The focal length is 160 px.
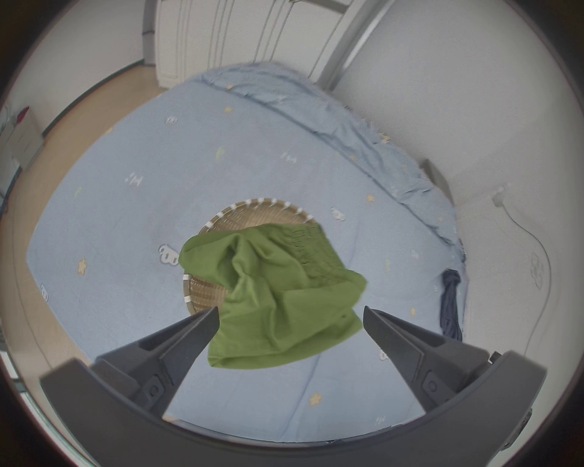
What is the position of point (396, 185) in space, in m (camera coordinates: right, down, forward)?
(0.463, -0.212, 0.602)

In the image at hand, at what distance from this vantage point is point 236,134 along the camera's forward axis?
0.424 metres

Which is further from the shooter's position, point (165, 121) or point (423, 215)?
point (423, 215)

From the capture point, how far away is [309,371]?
279mm

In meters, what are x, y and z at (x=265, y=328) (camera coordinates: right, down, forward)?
(-0.032, 0.119, 0.180)

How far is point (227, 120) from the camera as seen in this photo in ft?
1.426

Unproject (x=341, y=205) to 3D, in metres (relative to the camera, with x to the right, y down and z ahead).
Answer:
(0.155, -0.090, 0.472)

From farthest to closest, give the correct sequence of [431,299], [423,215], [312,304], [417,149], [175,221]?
[417,149] → [423,215] → [431,299] → [175,221] → [312,304]

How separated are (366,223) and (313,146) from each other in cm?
33.2

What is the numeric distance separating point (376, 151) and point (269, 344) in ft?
2.460

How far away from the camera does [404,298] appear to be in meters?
0.448

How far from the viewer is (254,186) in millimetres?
385

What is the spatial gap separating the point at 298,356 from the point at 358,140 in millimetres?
735

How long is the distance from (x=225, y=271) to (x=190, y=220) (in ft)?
0.637

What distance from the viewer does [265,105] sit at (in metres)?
0.525

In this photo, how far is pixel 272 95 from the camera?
50.4 cm

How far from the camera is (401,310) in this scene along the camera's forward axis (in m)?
0.428

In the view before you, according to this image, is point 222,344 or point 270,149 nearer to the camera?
point 222,344

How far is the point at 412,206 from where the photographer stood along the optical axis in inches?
24.68

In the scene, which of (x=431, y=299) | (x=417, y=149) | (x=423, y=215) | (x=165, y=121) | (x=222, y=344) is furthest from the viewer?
(x=417, y=149)

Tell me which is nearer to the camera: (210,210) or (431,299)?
(210,210)

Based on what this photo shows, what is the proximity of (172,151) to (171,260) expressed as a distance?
0.967 feet

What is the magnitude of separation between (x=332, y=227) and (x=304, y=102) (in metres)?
0.527
